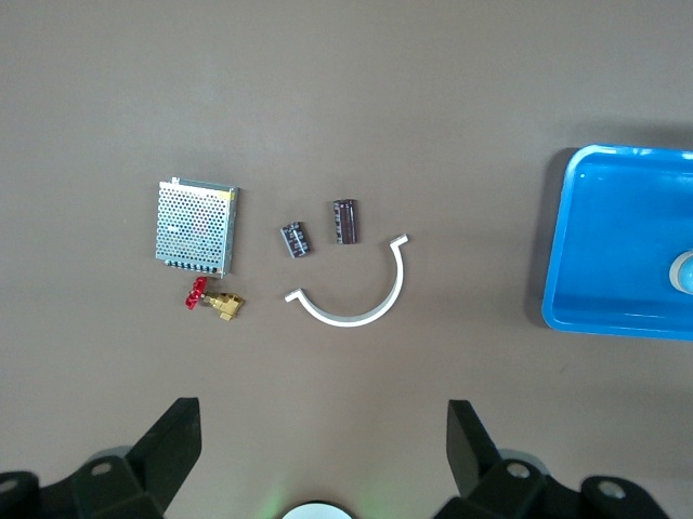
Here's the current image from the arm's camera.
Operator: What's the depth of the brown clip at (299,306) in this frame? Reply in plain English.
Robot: I don't see a brown clip.
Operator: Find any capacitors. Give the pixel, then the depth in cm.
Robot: (345,218), 59 cm
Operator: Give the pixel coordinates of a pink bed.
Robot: I'd need a view that shows the pink bed, and this one doesn't.
